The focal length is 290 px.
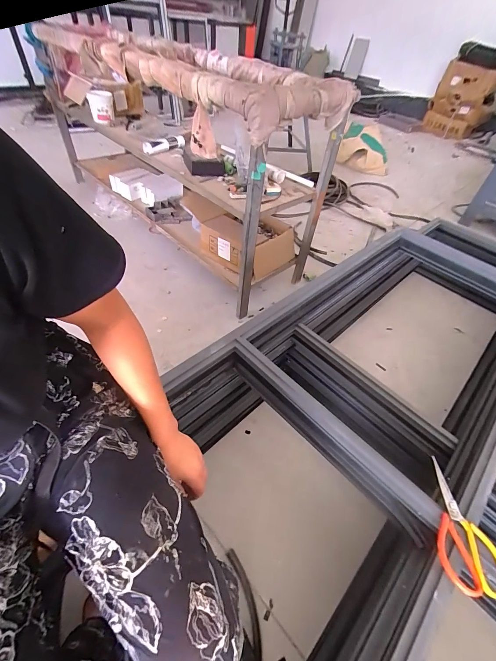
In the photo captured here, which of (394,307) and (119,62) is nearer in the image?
(119,62)

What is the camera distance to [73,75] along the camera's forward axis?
171.6 cm

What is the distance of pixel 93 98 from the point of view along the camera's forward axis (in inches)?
64.66

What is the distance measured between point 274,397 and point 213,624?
441 mm

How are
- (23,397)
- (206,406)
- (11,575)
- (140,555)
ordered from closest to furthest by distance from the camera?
(23,397), (140,555), (11,575), (206,406)

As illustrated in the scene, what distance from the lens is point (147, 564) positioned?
308mm

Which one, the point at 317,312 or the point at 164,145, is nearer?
the point at 317,312

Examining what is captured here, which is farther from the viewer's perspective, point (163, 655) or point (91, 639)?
point (91, 639)

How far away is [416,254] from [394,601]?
4.014 ft

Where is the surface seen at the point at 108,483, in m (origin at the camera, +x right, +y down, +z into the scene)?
(-0.170, 0.186, 0.355)

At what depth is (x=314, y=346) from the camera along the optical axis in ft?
2.932

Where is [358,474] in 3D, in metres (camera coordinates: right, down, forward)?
(0.227, 0.297, 0.601)

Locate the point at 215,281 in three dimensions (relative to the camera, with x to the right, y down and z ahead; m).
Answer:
(-0.160, -0.240, 1.430)

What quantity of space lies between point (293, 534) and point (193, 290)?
1084 millimetres

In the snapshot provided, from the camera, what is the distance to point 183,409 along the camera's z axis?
69.7 cm

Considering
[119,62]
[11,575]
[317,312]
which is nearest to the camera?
[11,575]

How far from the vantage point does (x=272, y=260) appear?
1.301 m

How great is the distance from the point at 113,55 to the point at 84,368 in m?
1.357

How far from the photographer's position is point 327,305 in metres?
1.022

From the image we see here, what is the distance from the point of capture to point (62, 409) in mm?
406

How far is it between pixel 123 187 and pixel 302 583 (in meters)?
2.054

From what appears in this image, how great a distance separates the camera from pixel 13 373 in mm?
239

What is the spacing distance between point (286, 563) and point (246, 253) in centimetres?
95.5
